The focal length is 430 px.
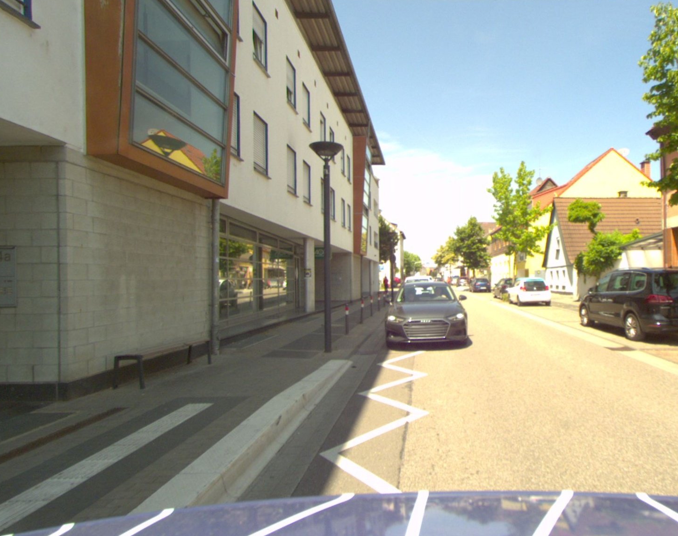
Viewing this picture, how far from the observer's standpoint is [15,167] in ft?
19.1

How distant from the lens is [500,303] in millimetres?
22574

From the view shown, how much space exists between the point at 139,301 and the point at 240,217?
4.15 metres

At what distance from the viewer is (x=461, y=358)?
26.1 ft

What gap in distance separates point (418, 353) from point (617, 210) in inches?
945

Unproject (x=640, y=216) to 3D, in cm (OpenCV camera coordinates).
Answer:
(1992, -347, 2476)

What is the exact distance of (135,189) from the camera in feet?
23.0

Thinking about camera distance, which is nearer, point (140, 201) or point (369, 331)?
point (140, 201)

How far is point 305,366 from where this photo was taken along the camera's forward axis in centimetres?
821

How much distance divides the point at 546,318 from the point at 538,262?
2098 centimetres

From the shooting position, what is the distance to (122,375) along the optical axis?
662 centimetres

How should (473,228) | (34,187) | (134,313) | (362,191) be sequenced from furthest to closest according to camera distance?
(473,228) → (362,191) → (134,313) → (34,187)

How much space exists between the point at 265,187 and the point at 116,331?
631 centimetres

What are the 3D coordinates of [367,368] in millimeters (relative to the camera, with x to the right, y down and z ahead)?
(619, 1883, 7999)

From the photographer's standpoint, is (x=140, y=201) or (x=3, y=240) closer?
(x=3, y=240)

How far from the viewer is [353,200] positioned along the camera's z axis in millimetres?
25468

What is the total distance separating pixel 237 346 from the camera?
34.6ft

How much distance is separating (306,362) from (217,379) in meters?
1.92

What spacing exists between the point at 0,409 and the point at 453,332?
7.05 m

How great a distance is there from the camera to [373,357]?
9186 mm

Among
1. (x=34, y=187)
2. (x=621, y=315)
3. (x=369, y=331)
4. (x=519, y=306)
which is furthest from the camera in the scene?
(x=519, y=306)

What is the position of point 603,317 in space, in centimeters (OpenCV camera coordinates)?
(696, 128, 995)

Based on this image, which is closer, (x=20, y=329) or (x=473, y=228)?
(x=20, y=329)
